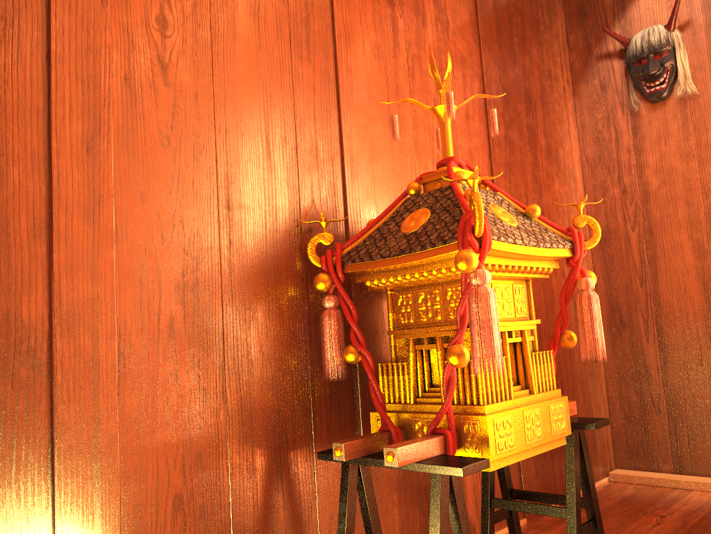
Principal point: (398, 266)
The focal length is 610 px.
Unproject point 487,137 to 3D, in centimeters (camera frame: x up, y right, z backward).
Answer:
(52, 36, -247)

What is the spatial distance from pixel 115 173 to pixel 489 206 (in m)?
0.89

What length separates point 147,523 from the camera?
1297 mm

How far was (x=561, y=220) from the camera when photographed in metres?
2.84

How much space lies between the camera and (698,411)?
105 inches

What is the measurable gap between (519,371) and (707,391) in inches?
58.5

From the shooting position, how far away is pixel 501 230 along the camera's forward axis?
148 centimetres

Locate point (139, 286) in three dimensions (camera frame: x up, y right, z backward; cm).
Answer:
(-4, -57, -135)

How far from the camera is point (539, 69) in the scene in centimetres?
288

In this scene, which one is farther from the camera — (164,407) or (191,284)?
(191,284)

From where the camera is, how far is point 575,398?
271 cm

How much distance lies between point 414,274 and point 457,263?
24 centimetres

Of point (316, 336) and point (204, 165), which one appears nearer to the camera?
point (204, 165)

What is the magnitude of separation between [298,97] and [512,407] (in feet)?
3.41

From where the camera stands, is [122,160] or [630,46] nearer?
[122,160]

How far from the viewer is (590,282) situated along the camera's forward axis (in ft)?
5.52

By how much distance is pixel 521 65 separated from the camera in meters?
2.76

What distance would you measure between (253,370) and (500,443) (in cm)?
63

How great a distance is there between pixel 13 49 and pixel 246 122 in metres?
0.54

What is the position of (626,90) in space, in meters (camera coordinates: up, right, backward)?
(0.84, 1.09, -2.93)

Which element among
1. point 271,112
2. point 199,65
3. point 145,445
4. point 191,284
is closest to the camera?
point 145,445

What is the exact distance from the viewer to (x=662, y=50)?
9.05 ft

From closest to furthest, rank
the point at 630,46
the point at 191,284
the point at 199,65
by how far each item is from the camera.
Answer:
the point at 191,284 → the point at 199,65 → the point at 630,46
